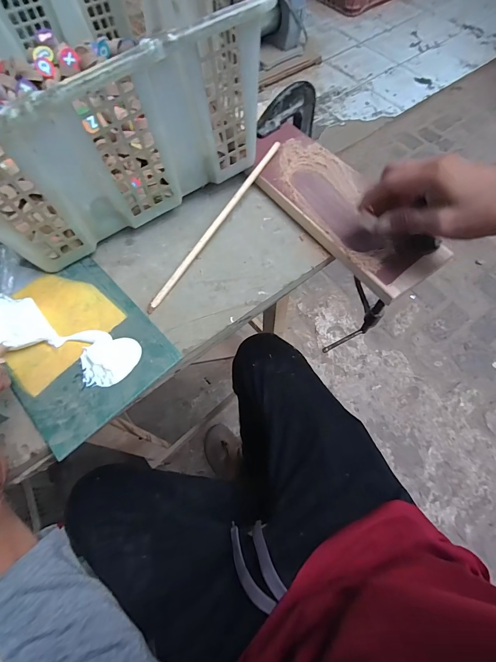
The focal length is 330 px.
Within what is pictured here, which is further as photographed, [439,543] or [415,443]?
[415,443]

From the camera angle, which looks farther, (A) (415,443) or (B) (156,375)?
(A) (415,443)

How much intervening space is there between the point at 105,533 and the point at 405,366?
39.57 inches

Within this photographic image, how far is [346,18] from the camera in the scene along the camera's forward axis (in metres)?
2.004

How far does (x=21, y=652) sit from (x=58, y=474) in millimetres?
892

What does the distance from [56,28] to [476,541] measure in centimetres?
148.0

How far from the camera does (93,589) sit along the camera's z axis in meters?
0.309

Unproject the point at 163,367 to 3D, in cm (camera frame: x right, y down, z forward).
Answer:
(-8.5, 3.7, 33.5)

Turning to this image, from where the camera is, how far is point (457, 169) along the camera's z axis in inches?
10.79

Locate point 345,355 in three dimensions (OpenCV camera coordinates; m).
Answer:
(0.342, 0.087, 1.161)

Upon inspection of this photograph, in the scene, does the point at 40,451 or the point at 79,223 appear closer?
the point at 40,451

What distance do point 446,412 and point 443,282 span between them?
0.522 meters

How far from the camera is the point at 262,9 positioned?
27.6cm

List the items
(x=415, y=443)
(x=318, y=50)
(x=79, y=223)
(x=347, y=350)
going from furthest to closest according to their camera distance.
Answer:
(x=318, y=50) > (x=347, y=350) > (x=415, y=443) > (x=79, y=223)

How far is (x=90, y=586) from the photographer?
0.308 meters

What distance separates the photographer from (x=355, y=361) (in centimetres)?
114.9

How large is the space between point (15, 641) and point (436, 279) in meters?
1.460

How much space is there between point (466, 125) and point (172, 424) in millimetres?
1992

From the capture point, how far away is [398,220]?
0.317m

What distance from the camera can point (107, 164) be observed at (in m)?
0.326

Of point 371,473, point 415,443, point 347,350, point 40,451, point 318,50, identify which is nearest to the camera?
point 40,451

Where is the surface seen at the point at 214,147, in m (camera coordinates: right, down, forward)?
(-0.038, -0.208, 0.375)

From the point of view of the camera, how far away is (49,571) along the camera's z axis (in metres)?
0.287
